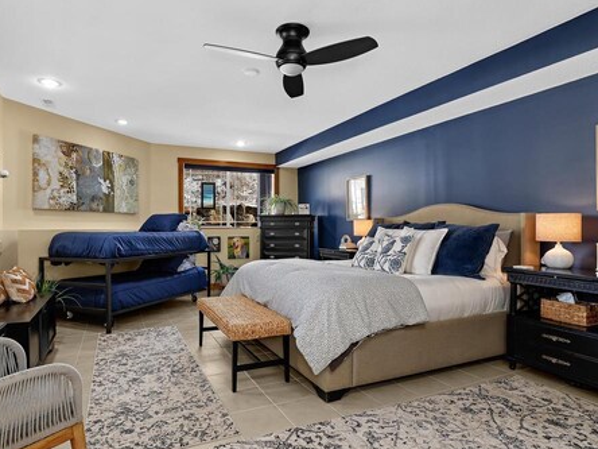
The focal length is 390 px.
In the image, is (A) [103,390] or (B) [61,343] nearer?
(A) [103,390]

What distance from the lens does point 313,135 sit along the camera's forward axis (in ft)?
20.8

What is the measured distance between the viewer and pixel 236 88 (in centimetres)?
415

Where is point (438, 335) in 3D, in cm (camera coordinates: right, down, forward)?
(106, 85, 305)

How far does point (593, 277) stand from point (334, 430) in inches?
80.4

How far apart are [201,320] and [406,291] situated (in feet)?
6.27

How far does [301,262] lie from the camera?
3912mm

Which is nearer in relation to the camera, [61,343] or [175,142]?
[61,343]

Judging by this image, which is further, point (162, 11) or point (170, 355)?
point (170, 355)

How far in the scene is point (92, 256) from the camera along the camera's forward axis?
13.7 ft

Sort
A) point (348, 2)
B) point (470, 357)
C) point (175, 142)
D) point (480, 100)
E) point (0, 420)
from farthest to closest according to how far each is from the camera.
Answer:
point (175, 142), point (480, 100), point (470, 357), point (348, 2), point (0, 420)

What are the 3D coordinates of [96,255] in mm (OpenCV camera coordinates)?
(-2247, 345, 4160)

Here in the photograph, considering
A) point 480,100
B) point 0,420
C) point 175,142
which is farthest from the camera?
point 175,142

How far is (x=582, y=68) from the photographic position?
3.13 m

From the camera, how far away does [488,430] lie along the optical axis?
2.27 meters

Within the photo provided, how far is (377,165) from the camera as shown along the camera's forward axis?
19.1 feet

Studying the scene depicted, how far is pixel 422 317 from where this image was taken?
9.57ft

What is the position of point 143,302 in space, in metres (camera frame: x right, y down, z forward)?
(-1.90, 0.95, 4.61)

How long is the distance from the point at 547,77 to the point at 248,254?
538 centimetres

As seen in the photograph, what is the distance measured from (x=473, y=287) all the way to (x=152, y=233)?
3666 millimetres

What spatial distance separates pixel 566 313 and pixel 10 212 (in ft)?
18.3

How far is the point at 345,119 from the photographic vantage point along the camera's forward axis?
5.42 meters

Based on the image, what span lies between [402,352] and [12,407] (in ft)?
7.78
